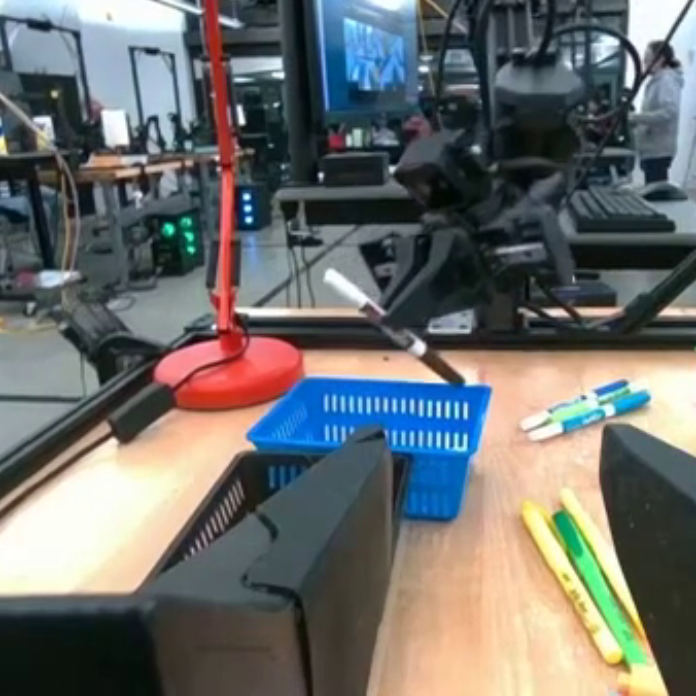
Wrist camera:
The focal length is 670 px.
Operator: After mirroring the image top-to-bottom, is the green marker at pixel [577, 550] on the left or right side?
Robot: right
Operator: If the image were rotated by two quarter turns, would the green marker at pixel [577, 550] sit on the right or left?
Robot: left
